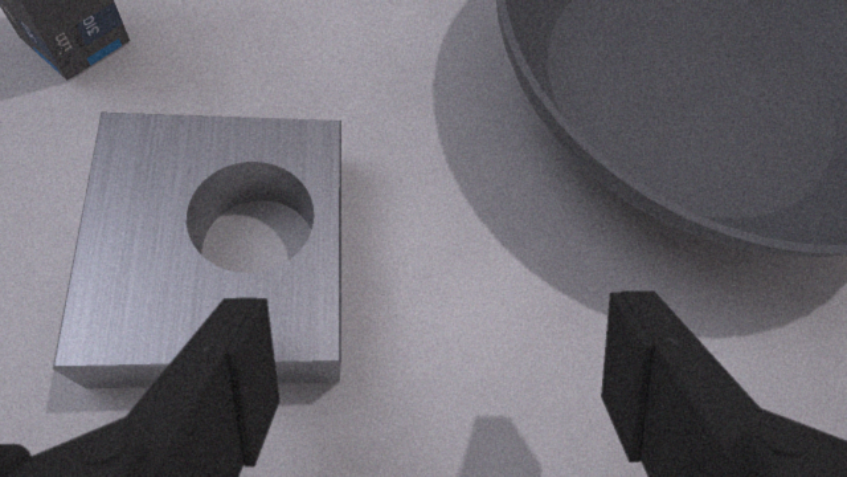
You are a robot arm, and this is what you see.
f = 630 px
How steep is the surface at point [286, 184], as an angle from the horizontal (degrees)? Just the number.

90

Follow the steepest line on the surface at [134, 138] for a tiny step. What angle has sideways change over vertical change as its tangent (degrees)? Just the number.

90

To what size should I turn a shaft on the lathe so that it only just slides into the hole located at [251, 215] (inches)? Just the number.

1.1

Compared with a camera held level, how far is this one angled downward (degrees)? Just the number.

64

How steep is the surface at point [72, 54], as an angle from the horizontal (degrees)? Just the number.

90

